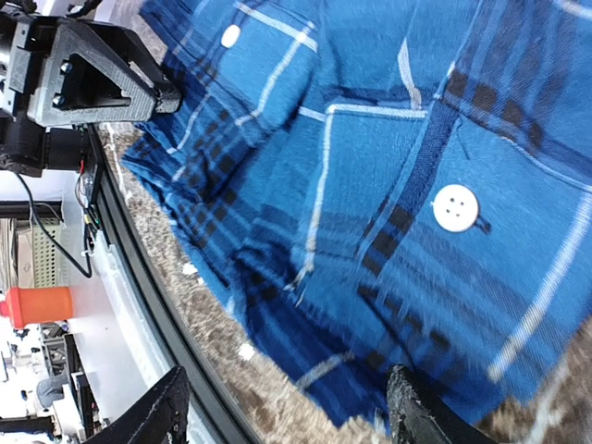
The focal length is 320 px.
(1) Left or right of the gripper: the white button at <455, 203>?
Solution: right
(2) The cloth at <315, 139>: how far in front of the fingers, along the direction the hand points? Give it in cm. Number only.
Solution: 5.6
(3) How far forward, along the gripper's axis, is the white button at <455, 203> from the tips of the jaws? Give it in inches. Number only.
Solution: 0.4
